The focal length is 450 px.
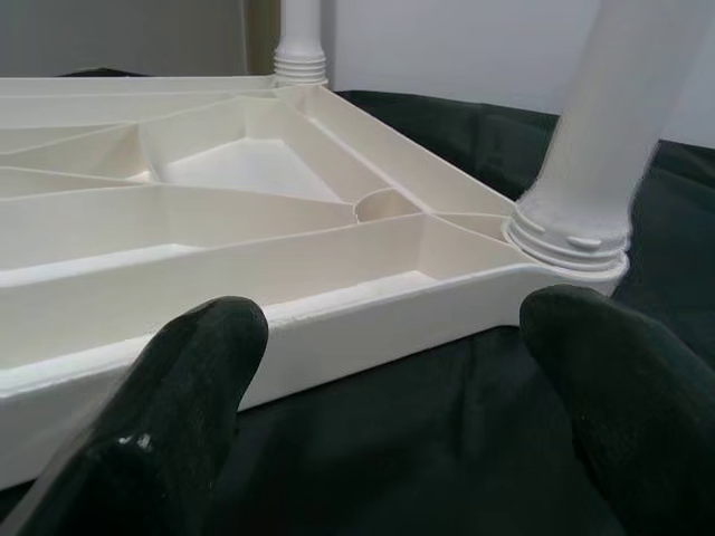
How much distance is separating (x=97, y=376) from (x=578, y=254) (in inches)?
7.00

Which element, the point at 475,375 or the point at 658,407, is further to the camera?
the point at 475,375

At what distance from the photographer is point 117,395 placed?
6.2cm

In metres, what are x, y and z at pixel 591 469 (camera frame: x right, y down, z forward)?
(0.040, 0.036, 0.077)

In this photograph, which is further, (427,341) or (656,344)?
(427,341)

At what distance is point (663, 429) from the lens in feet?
0.205

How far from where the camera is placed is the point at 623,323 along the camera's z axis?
7.4 cm

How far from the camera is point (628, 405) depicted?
0.069 metres

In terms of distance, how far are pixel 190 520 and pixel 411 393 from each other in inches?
4.57

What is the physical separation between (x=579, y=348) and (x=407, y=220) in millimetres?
141

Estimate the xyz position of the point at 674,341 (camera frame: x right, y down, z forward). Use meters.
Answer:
(0.049, 0.012, 0.069)

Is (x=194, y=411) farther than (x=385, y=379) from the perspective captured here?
No

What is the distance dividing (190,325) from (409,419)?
10.5 cm

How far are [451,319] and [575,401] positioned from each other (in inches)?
3.89

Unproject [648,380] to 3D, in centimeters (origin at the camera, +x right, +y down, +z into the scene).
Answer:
(4.3, 1.8, 6.6)

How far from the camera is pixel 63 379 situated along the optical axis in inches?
4.57

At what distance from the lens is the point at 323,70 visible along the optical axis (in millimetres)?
419

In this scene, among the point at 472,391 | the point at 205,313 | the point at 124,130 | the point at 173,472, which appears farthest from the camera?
the point at 124,130

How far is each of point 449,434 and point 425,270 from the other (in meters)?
0.094

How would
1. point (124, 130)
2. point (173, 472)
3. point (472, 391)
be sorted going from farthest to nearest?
point (124, 130) > point (472, 391) > point (173, 472)

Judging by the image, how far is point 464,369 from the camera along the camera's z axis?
0.594ft

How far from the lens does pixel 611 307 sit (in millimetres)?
78

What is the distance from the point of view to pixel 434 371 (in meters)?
0.180
